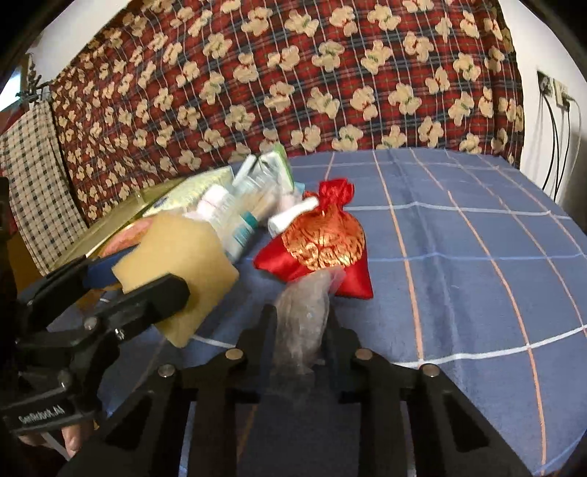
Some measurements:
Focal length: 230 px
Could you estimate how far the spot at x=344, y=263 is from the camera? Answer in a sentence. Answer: The z-distance from the camera to the spot at x=344, y=263 is 14 cm.
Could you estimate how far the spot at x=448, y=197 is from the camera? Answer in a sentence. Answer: The z-distance from the camera to the spot at x=448, y=197 is 24 cm.
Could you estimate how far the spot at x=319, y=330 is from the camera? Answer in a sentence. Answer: The z-distance from the camera to the spot at x=319, y=330 is 10 cm.
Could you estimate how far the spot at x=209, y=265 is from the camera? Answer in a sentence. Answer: The z-distance from the camera to the spot at x=209, y=265 is 10 cm.
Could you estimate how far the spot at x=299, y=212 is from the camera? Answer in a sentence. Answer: The z-distance from the camera to the spot at x=299, y=212 is 21 cm.
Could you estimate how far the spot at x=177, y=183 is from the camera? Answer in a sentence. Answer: The z-distance from the camera to the spot at x=177, y=183 is 36 cm.
